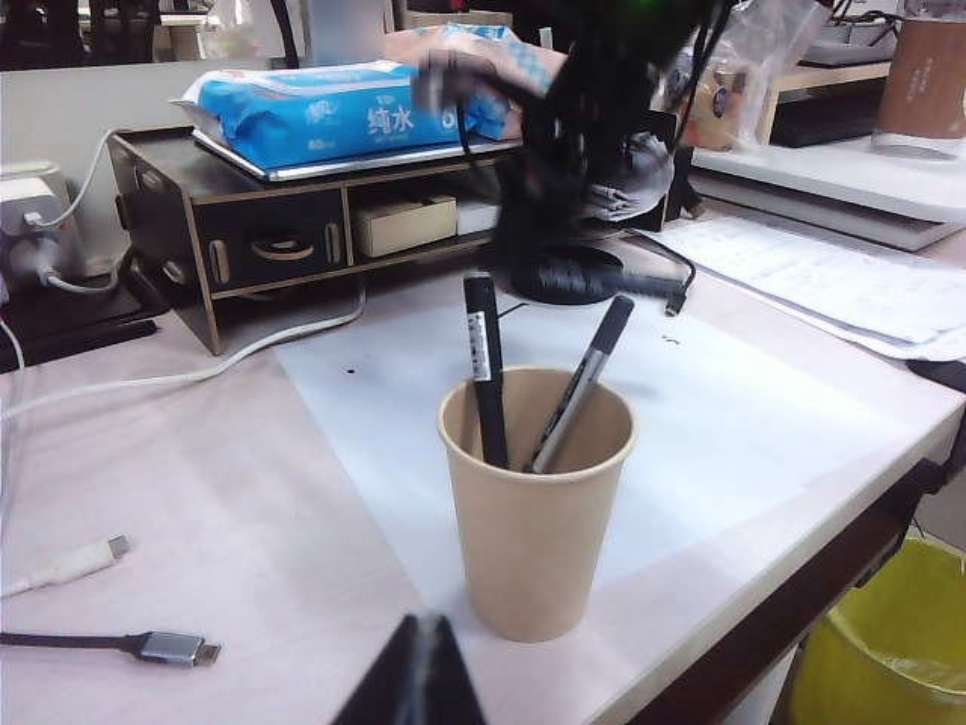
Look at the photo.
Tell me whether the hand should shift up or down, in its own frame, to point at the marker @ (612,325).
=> down
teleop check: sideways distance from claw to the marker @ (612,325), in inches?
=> 2.1 inches right
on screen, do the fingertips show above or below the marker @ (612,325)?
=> below
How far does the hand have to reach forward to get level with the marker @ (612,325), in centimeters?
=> 17.9 centimeters
